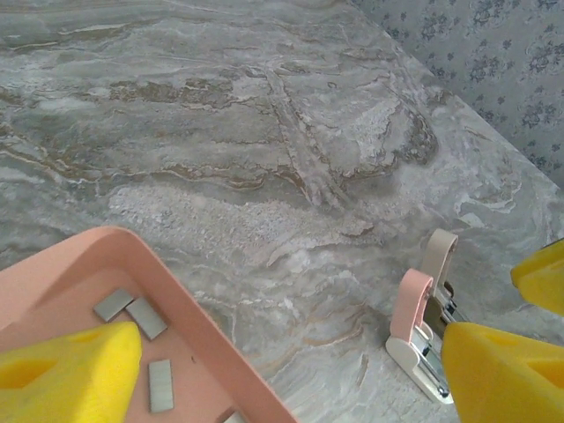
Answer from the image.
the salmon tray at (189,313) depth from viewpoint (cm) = 19.5
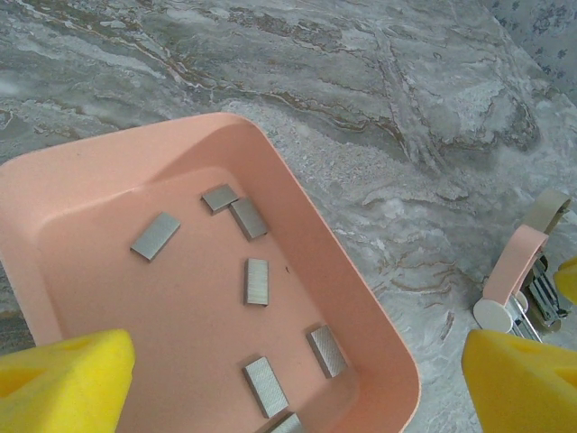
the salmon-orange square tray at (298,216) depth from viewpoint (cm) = 19.8
